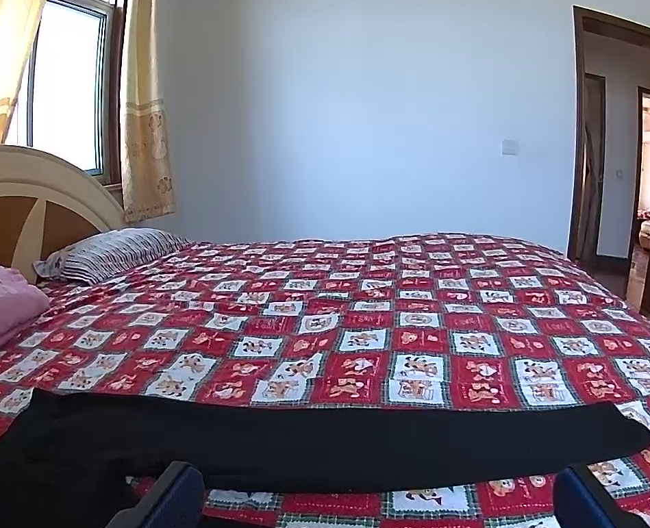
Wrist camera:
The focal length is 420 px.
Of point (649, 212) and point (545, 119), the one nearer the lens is point (545, 119).
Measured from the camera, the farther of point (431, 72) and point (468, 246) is point (431, 72).
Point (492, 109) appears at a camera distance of 2.28 m.
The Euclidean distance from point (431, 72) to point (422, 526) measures 2.48 m.
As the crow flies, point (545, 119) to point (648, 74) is 2.57 m.
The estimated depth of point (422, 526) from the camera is 0.31 m.
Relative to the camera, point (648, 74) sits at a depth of 3.19 m.
